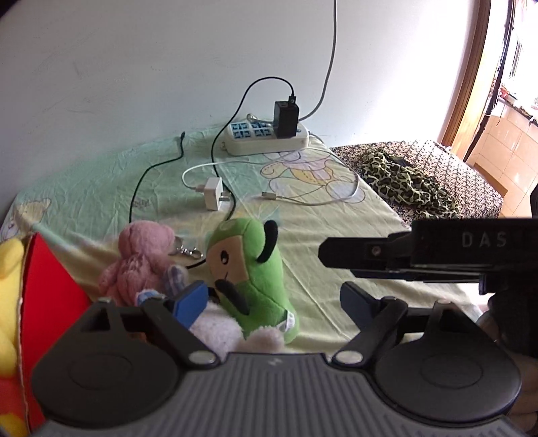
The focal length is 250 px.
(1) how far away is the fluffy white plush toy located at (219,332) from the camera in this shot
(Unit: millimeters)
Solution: The fluffy white plush toy located at (219,332) sits about 160 millimeters away.
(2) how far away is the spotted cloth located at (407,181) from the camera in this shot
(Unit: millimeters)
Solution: The spotted cloth located at (407,181) sits about 595 millimeters away.
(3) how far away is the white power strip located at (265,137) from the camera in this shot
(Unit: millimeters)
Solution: The white power strip located at (265,137) sits about 452 millimeters away.
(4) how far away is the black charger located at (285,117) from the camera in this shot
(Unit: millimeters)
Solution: The black charger located at (285,117) sits about 418 millimeters away.
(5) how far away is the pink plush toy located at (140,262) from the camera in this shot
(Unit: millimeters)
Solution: The pink plush toy located at (140,262) sits about 228 millimeters away.
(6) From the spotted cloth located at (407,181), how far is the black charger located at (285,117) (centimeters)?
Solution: About 38.2 centimeters, straight-line.
